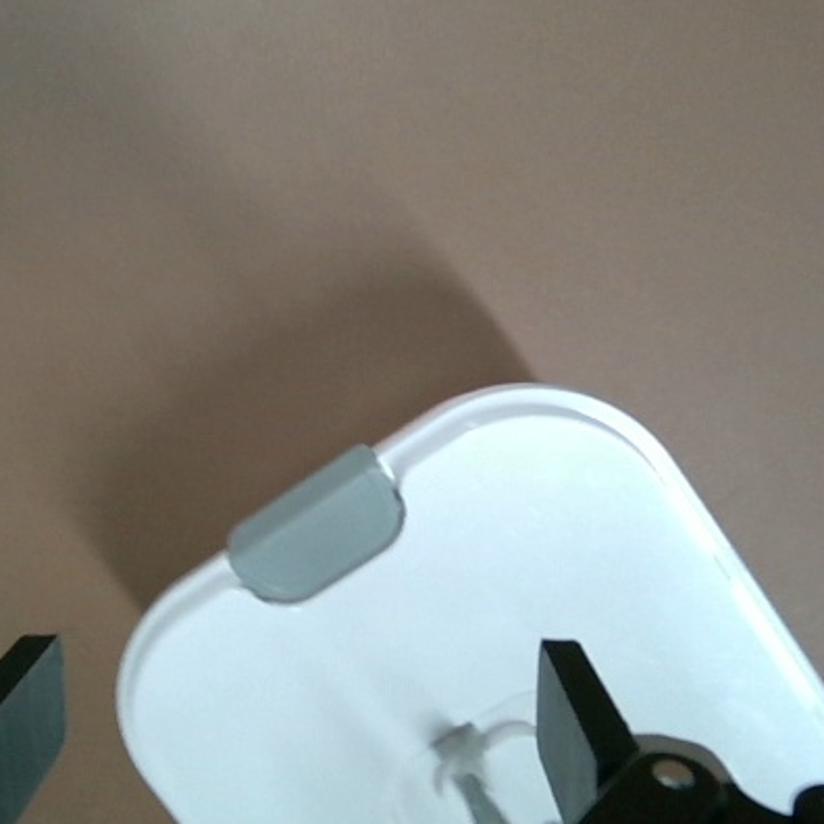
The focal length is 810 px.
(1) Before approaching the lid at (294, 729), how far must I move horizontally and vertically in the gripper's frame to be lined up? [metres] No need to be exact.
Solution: 0.01 left, then 0.09 down
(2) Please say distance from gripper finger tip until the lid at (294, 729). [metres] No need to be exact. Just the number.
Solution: 0.18
